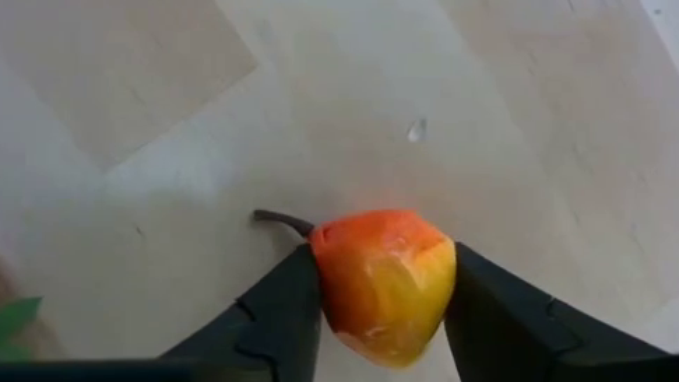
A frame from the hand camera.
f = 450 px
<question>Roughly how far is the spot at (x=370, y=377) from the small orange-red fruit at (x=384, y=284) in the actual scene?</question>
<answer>The Euclidean distance from the spot at (x=370, y=377) to the small orange-red fruit at (x=384, y=284) measures 4.3 cm.</answer>
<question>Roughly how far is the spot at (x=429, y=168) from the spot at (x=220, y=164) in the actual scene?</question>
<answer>The Euclidean distance from the spot at (x=429, y=168) to the spot at (x=220, y=164) measures 5.1 cm.</answer>
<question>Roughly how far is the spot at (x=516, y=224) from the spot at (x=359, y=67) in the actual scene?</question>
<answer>The Euclidean distance from the spot at (x=516, y=224) to the spot at (x=359, y=67) measures 5.6 cm.</answer>
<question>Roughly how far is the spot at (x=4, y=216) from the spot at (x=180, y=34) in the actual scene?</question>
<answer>The Euclidean distance from the spot at (x=4, y=216) to the spot at (x=180, y=34) measures 5.7 cm.</answer>
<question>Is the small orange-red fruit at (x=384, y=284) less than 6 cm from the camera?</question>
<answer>no</answer>
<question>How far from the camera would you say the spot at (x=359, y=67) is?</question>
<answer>The spot at (x=359, y=67) lies at roughly 10.8 cm from the camera.</answer>
